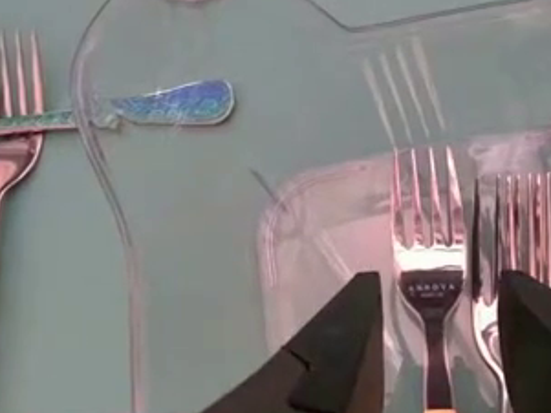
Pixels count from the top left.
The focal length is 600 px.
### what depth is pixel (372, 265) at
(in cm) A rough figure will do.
Somewhere near 21 cm.

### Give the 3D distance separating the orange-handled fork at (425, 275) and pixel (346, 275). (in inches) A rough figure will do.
approx 1 in

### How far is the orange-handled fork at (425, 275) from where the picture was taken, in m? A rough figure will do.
About 0.20 m from the camera.

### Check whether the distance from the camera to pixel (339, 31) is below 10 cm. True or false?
false

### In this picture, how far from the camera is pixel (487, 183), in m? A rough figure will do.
0.21 m from the camera.

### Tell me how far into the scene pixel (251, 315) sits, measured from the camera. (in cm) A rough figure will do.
Estimated at 21 cm.

